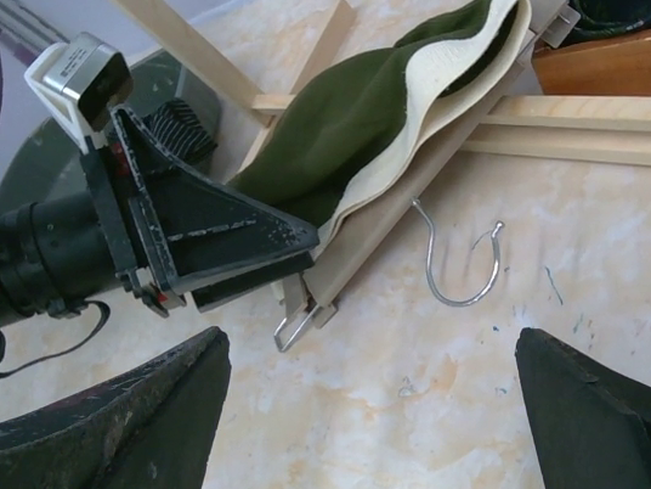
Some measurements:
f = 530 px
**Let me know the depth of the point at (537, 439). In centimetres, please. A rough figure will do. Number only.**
13

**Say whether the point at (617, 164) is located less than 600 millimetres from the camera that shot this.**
yep

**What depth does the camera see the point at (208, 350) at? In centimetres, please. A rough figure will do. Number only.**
13

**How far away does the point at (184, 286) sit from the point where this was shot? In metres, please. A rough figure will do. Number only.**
0.27

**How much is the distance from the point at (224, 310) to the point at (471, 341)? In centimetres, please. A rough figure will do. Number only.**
22

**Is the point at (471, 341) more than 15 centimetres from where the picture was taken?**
yep

